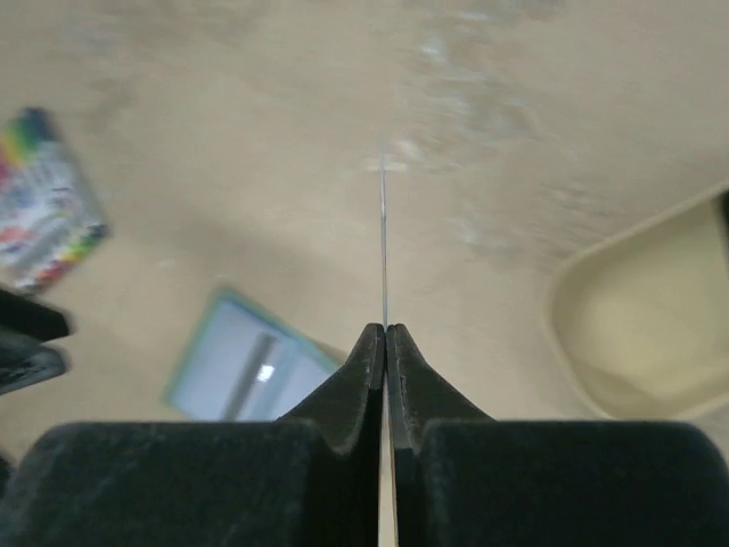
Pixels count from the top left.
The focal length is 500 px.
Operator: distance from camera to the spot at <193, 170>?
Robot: about 0.406 meters
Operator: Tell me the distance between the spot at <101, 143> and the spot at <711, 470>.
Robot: about 0.494 meters
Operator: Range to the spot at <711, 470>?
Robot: about 0.030 meters
